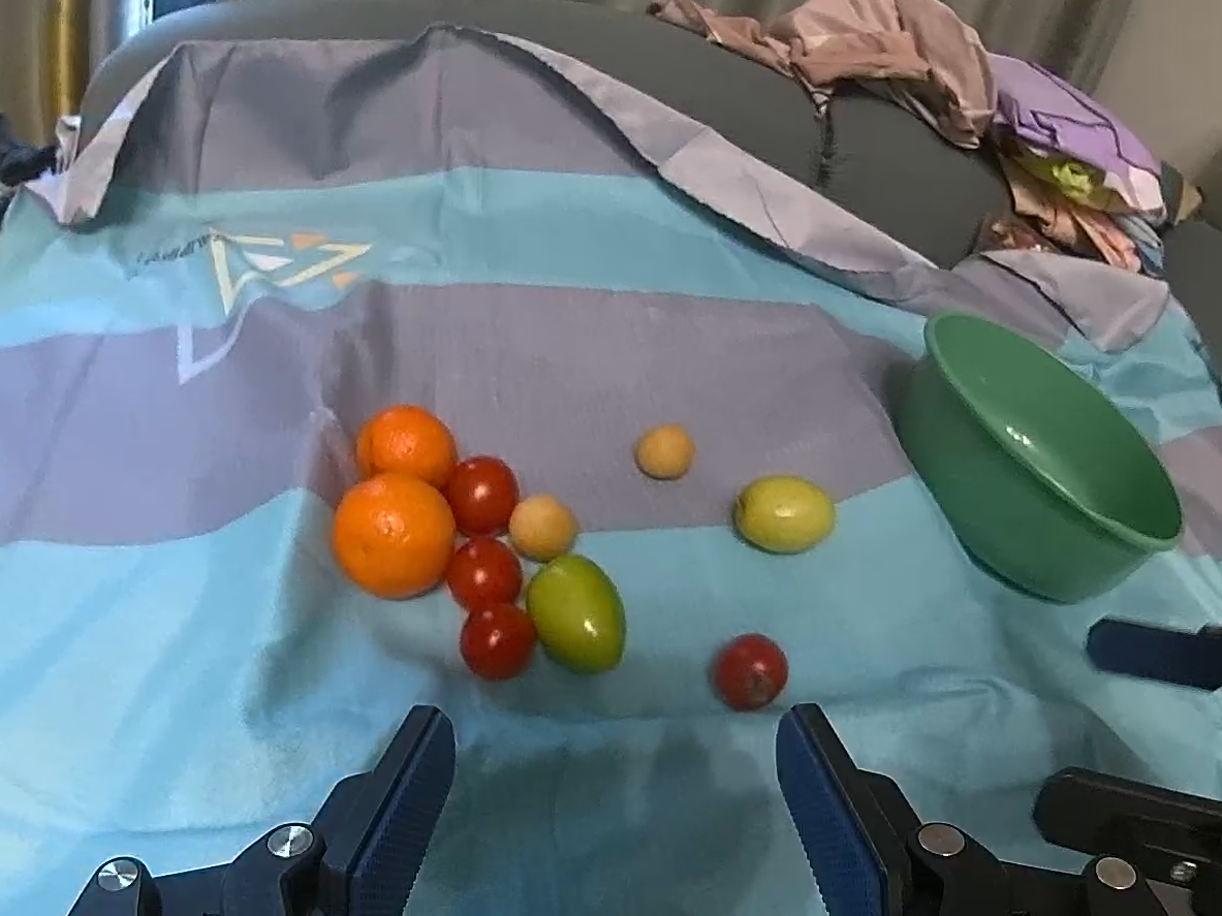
Moving the center of a region of interest from the yellow-green fruit at (781, 515) over to the tan round fruit at (540, 525), is the horizontal move to the left or right?
A. right B. left
Answer: B.
From the camera's view, which side of the red tomato at (500, 636) should you push, right or left, to slide it toward the yellow-green fruit at (781, 515)?
A. right B. left
Answer: B.
